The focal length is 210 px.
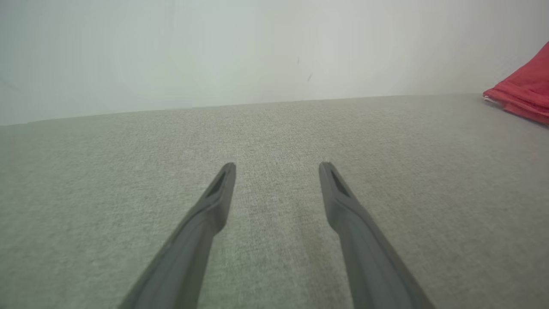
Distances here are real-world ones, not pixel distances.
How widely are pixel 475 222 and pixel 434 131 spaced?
0.136 meters

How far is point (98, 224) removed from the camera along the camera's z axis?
0.383 ft

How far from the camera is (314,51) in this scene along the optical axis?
452mm

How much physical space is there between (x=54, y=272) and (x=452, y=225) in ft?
0.724

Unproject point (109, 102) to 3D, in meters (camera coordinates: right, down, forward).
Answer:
(-0.336, -0.124, 0.406)

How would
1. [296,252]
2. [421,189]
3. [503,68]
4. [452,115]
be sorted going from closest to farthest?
[296,252], [421,189], [452,115], [503,68]

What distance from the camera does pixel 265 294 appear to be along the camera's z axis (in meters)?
0.091

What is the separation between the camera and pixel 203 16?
0.369 meters

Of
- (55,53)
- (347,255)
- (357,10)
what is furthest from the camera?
(357,10)

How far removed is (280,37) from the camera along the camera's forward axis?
42.0 centimetres

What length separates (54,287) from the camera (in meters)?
0.089

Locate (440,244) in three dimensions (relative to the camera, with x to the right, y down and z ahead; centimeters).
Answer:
(9.4, 4.6, 11.4)

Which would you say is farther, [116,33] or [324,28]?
[324,28]

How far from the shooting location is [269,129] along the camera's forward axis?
0.218m

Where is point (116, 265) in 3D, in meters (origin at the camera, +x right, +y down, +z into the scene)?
(-0.079, 0.051, 0.098)

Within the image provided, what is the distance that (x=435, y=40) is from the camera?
505 millimetres

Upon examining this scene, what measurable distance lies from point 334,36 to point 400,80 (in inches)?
9.29

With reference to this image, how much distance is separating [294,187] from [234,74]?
37.3 centimetres

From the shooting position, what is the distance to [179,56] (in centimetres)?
39.5

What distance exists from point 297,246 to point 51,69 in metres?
0.531

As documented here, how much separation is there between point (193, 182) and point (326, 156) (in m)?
0.108

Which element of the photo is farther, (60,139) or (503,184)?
(60,139)

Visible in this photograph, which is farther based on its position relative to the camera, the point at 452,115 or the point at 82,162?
the point at 452,115
